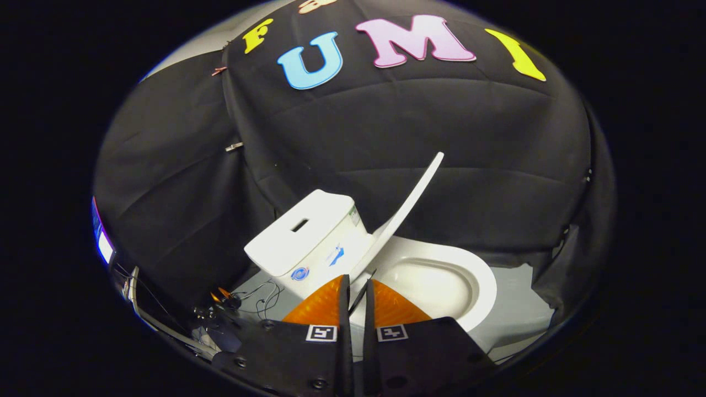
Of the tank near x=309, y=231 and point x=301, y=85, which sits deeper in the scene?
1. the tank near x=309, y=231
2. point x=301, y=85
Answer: 2. point x=301, y=85
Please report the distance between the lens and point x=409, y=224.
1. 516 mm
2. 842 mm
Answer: 2. 842 mm
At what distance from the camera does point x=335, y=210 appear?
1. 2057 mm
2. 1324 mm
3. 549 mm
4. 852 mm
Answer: 3. 549 mm
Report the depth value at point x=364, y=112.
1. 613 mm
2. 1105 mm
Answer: 1. 613 mm
